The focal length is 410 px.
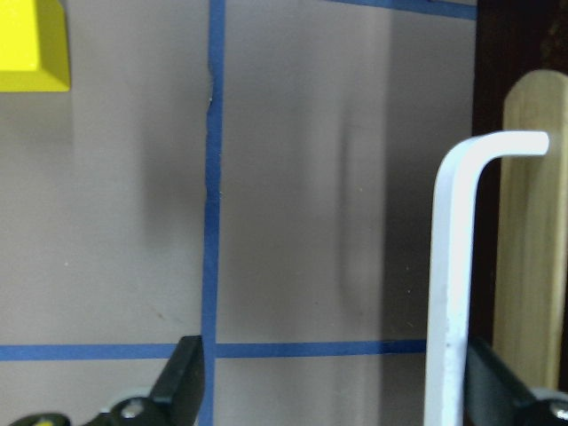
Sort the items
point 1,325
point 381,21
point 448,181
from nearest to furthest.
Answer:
1. point 448,181
2. point 1,325
3. point 381,21

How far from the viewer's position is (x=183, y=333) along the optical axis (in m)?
0.265

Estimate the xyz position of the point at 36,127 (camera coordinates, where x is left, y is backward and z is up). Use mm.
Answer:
(147, -242, 51)

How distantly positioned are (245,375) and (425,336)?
0.434 feet

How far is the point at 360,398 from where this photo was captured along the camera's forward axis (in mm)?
291

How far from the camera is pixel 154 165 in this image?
25.6 cm

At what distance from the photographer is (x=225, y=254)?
0.267 m

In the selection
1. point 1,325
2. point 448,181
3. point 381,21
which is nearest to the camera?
point 448,181

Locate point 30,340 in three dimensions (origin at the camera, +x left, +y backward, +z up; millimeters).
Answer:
(154, -247, -76)

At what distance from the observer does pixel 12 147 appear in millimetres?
240

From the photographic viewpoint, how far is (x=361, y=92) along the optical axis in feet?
0.916

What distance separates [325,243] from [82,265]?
15.4 cm

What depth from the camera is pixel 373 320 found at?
29.0 cm

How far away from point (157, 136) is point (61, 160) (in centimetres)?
5.7

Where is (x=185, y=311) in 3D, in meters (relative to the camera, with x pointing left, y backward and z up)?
(0.065, -0.264, -0.062)

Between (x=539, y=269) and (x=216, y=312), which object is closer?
(x=539, y=269)

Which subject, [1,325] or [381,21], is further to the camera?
[381,21]

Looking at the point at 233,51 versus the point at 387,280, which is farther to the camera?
the point at 387,280

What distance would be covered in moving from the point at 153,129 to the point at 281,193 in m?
0.090

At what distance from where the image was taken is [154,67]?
25.2cm

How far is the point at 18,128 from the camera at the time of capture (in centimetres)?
24.0

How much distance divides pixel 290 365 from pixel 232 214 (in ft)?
0.362

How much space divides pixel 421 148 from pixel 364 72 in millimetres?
66
